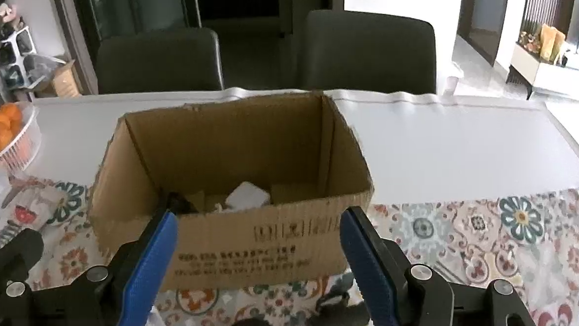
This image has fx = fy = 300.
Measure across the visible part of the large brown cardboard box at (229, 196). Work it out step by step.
Real size ≈ 19.8 cm
Edge pixels: (218, 103), (240, 286)
Size in pixels = √((240 − 218)² + (286 − 103)²) = 184 px
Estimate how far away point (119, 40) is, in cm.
72.0
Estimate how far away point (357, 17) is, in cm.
71.6
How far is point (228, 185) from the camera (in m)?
0.41
